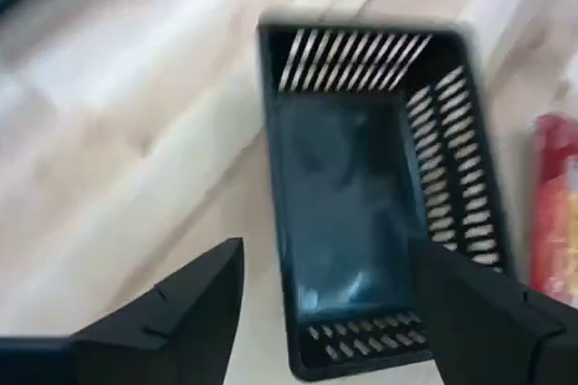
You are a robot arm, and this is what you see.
**Guess how far the basket located at (376, 203) is from the lens.**
23.0 centimetres.

